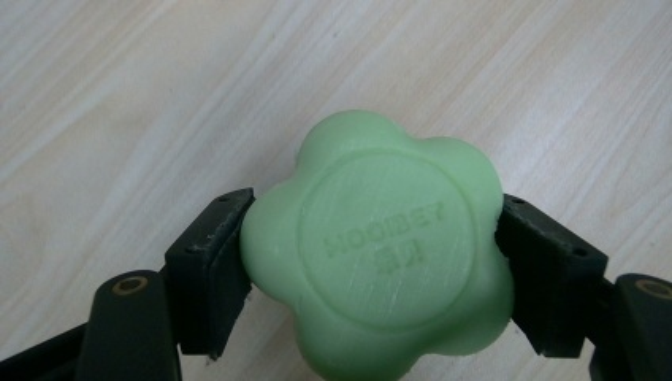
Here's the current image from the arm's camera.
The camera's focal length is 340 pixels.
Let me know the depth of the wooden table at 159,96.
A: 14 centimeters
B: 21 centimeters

A: 14 centimeters

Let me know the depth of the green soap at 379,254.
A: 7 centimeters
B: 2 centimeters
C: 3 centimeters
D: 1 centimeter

A: 7 centimeters

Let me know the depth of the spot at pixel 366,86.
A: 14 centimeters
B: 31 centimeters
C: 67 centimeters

A: 14 centimeters

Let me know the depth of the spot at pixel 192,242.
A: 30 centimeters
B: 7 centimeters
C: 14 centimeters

B: 7 centimeters

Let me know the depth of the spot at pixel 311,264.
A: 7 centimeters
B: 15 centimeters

A: 7 centimeters

